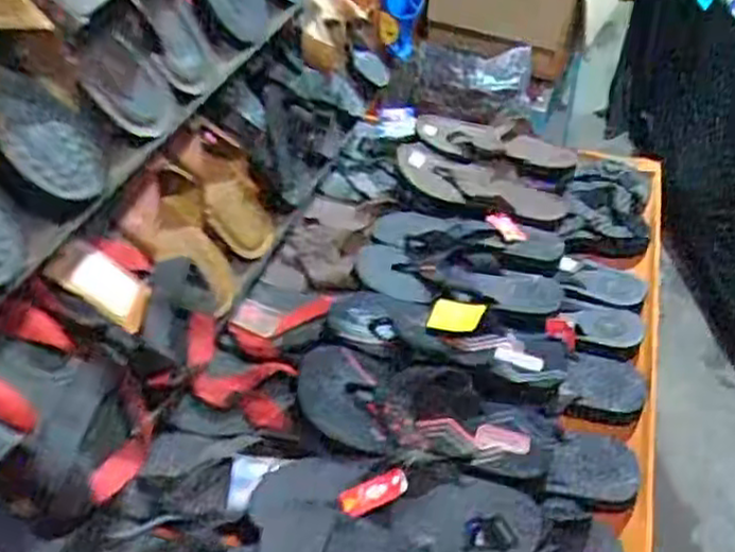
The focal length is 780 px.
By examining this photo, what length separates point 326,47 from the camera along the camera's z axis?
1175 mm

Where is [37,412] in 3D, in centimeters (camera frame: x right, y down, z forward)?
(-25.8, 10.9, 65.7)

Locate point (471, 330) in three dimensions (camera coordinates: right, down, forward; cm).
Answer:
(12.4, 6.5, 92.3)

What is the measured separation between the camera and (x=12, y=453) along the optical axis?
2.076ft

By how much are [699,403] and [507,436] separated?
1237mm

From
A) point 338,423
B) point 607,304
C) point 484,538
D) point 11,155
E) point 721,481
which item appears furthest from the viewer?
point 721,481

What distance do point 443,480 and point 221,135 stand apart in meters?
0.47

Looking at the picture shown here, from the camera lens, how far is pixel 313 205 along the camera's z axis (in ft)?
3.72

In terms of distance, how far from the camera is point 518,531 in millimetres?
719

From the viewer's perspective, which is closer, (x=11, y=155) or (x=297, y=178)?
(x=11, y=155)

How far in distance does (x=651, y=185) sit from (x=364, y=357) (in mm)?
601

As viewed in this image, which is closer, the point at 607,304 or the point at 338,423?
the point at 338,423

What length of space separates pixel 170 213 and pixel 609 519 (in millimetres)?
562

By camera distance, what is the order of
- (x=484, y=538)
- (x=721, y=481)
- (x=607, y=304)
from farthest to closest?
(x=721, y=481), (x=607, y=304), (x=484, y=538)

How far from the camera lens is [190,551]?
75.3 cm

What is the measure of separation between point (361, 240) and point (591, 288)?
1.046 feet

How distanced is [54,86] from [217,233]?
328 mm

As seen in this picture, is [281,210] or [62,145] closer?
[62,145]

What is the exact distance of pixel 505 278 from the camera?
1011 millimetres

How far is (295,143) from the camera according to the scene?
42.65 inches

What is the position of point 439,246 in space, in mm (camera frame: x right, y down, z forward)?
(99, -39, 1058)

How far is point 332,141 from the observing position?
1207 mm

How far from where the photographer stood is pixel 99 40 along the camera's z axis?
0.67m
